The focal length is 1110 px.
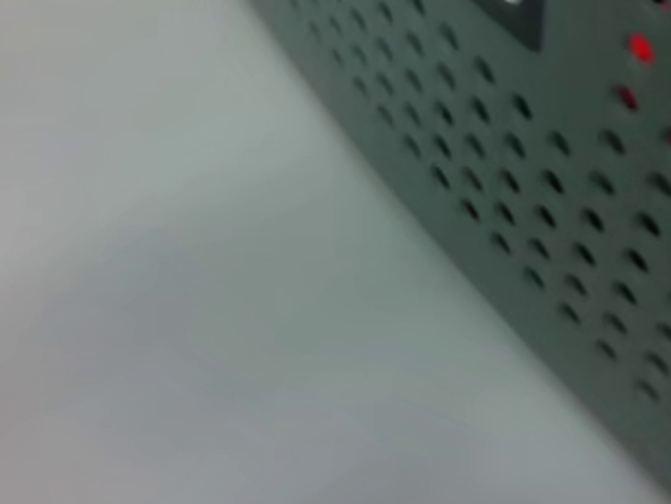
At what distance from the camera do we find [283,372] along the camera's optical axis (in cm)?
25.7

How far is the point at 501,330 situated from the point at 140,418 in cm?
8.4

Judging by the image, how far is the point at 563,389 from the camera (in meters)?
0.25

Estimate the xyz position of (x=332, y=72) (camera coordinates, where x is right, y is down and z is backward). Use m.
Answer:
(-0.001, -0.043, -0.265)

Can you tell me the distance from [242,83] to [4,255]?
3.05 inches

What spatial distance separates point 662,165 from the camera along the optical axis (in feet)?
0.53

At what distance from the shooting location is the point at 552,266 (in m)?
0.21

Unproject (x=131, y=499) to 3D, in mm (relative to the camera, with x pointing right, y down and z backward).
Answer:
(-43, 52, -243)

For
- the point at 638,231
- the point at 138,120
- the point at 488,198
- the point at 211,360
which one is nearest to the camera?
the point at 638,231

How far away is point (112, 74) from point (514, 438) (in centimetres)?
15.2

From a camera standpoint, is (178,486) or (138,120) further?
(138,120)

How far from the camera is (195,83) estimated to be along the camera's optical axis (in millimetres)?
308

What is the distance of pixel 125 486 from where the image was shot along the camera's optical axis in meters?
0.24

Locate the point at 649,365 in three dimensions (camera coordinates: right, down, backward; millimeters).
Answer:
(56, 20, -198)

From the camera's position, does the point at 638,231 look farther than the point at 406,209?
No

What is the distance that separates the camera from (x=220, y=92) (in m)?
0.31

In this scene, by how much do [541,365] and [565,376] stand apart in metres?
0.02

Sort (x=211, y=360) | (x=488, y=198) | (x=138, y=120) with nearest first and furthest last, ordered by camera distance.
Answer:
(x=488, y=198)
(x=211, y=360)
(x=138, y=120)

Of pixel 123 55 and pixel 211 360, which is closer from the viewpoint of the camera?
pixel 211 360

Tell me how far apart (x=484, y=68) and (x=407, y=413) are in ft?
0.29

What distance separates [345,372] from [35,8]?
15.1cm

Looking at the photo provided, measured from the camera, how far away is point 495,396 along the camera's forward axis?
24.9cm

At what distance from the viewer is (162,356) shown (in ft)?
0.86
